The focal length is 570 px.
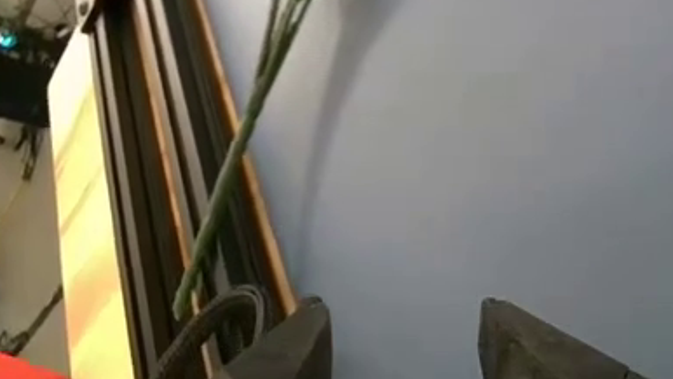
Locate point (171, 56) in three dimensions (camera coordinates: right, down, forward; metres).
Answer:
(-0.070, -0.056, 0.246)

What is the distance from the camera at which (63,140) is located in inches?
15.50

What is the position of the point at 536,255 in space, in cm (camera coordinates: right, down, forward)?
(4.6, 1.5, 12.9)

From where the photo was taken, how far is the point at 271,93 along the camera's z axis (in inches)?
8.65

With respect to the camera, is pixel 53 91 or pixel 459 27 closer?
pixel 459 27

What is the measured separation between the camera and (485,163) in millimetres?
143

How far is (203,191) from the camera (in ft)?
0.68

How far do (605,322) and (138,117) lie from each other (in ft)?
0.81

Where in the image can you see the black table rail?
[150, 112]

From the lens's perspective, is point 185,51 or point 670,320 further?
point 185,51

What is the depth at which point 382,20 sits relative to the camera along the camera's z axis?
0.592 ft

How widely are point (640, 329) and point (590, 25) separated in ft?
0.22

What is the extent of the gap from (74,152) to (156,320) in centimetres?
19.4

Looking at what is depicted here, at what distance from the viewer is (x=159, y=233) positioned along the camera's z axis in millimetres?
255

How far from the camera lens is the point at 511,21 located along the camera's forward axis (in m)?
0.14

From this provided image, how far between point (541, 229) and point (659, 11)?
0.05 meters

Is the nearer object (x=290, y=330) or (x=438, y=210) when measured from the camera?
(x=290, y=330)

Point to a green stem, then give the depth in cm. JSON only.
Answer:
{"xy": [250, 124], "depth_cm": 19.1}

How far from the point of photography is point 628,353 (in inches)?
4.35
